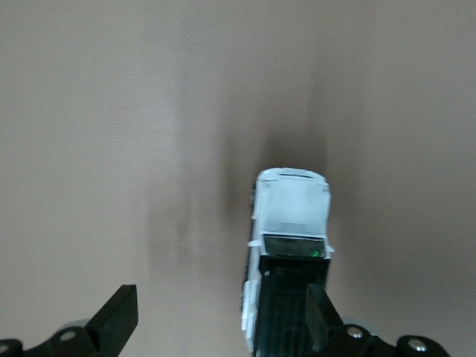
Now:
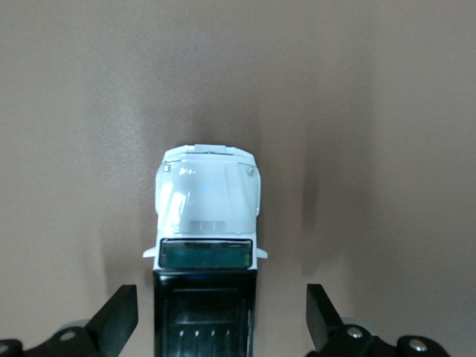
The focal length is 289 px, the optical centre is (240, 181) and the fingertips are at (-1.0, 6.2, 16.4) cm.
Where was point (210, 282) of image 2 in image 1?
[298, 265]
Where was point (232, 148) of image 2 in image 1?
[310, 172]
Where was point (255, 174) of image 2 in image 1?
[327, 192]
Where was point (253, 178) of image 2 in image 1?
[325, 195]
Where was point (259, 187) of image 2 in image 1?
[329, 202]
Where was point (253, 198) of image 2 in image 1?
[325, 209]
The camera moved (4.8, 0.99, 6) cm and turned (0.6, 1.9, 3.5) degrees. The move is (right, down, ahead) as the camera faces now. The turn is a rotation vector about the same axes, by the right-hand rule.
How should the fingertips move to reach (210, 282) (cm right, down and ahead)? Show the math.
In image 1: (298, 265)
Lens distortion: small
With the camera's turn undone = (298, 265) rotated by (-0.6, -1.9, -3.5) degrees = (293, 264)
Parallax in x = 293 − 210 = 83 px
Pixels from centre = 293 − 240 = 53 px
Depth = (focal length × move right − pixels from centre × move ahead) ÷ parallax = (289 × 4.8 − 53 × 6) ÷ 83 = (1387.2 − 318) ÷ 83 = 1069.2 ÷ 83 = 12.9 cm
Right of the camera = (x − centre x) × depth ÷ focal length = (210 − 240) × 12.9 ÷ 289 = -1.3 cm
Down from the camera = (y − centre y) × depth ÷ focal length = (282 − 181) × 12.9 ÷ 289 = 4.5 cm
From the fingertips = (right, down, depth) − fingertips = (-1.3, 4.5, 12.9) − (-1.0, 6.2, 16.4) = (-0.3, -1.7, -3.5) cm
Between the fingers? no
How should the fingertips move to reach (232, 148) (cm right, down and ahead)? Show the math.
In image 1: (310, 172)
Lens distortion: small
With the camera's turn undone = (310, 172) rotated by (-0.6, -1.9, -3.5) degrees = (299, 171)
Parallax in x = 299 − 232 = 67 px
Pixels from centre = 299 − 240 = 59 px
Depth = (focal length × move right − pixels from centre × move ahead) ÷ parallax = (289 × 4.8 − 59 × 6) ÷ 67 = (1387.2 − 354) ÷ 67 = 1033.2 ÷ 67 = 15.4 cm
Right of the camera = (x − centre x) × depth ÷ focal length = (232 − 240) × 15.4 ÷ 289 = -0.4 cm
Down from the camera = (y − centre y) × depth ÷ focal length = (148 − 181) × 15.4 ÷ 289 = -1.8 cm
From the fingertips = (right, down, depth) − fingertips = (-0.4, -1.8, 15.4) − (-1.0, 6.2, 16.4) = (0.6, -8.0, -1.0) cm
Between the fingers? no
